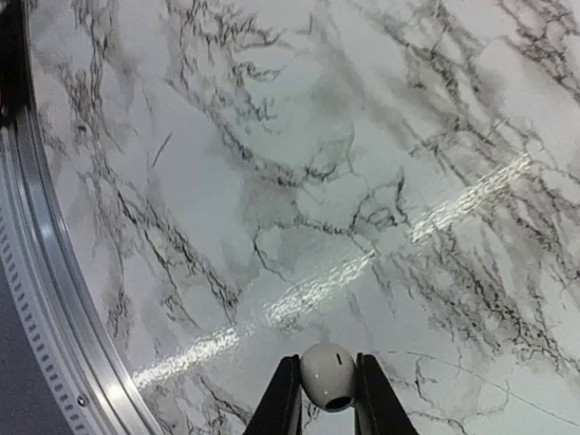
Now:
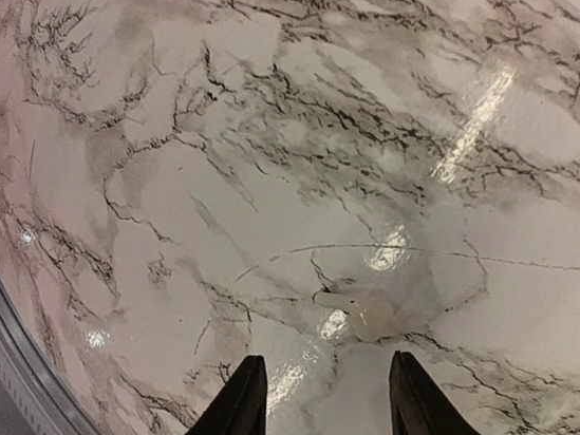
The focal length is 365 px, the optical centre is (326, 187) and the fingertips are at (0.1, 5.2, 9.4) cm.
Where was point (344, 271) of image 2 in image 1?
[433, 375]
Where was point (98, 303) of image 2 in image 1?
[206, 318]
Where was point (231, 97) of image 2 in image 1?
[409, 231]
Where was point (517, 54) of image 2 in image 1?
out of view
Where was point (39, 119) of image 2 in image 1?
[185, 116]
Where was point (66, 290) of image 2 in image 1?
[165, 289]
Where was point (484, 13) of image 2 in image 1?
out of view
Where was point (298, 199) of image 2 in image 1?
[426, 322]
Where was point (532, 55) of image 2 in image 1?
out of view
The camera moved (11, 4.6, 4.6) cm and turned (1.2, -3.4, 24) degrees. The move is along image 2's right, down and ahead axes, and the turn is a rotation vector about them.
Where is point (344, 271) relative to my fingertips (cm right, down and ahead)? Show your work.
Match in image 1: (433, 375)
Lens distortion: too large to triangulate
Estimated depth: about 14.1 cm
Right of the camera = (x - centre x) * depth / focal length = (344 - 326) * 14.1 / 365 = 0.7 cm
Down from the camera = (y - centre y) * depth / focal length = (271 - 187) * 14.1 / 365 = 3.2 cm
Offset = (right, down, depth) - fingertips = (0.7, 3.2, 14.1) - (0.1, 5.2, 9.4) = (0.6, -2.0, 4.7) cm
Is that point where the fingertips would close? no
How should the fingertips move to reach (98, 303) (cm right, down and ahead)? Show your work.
Match in image 1: (206, 318)
Lens distortion: too large to triangulate
Estimated depth: about 17.9 cm
Right of the camera: about -13.4 cm
Down from the camera: about 6.8 cm
Offset = (right, down, depth) - fingertips = (-13.4, 6.8, 17.9) - (0.1, 5.2, 9.4) = (-13.5, 1.6, 8.5) cm
Is that point where the fingertips would close? no
